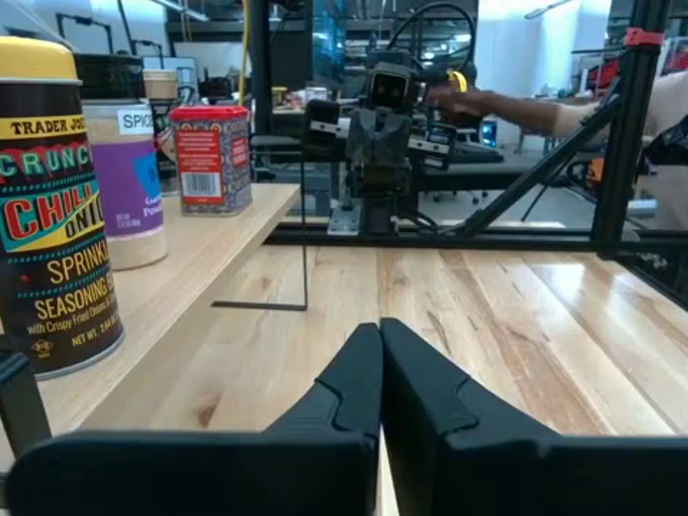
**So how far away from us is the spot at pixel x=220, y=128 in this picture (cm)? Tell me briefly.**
It's about 34.1 cm away.

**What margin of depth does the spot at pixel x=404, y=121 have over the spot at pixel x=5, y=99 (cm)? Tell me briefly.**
My estimate is 42.0 cm.

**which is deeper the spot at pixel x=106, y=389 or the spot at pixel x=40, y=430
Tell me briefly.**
I think the spot at pixel x=106, y=389.

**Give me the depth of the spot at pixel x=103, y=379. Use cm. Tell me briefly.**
Approximately 16.6 cm.

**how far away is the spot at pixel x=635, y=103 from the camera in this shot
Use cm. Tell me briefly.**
Looks like 66.6 cm.

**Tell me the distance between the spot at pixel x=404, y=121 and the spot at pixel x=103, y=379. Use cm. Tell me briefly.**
Around 47.0 cm.

